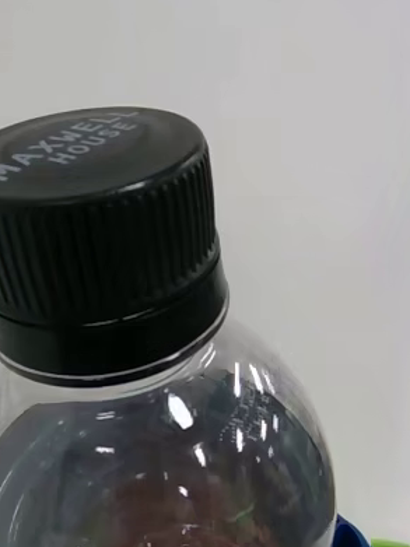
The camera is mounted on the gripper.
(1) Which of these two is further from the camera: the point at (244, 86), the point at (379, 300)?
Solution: point at (379, 300)
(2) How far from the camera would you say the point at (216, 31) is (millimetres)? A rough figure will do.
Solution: 254
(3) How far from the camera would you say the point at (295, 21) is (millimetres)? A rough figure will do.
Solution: 295
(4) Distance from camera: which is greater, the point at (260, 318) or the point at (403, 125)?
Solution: point at (403, 125)
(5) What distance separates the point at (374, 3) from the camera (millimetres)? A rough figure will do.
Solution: 347
